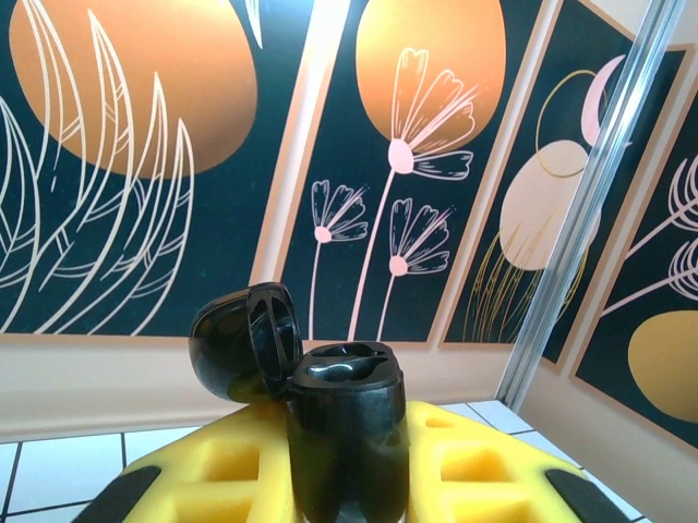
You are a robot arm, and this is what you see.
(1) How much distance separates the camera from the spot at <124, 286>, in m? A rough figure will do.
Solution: 0.50m.
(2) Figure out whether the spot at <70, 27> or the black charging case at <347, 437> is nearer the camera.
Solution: The black charging case at <347, 437>.
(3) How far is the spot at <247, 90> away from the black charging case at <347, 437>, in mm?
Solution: 500mm.
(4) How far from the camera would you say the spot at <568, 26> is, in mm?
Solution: 691mm.
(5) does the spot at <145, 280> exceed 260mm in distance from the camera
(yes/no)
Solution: Yes.
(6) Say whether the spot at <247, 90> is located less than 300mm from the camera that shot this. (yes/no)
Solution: No.
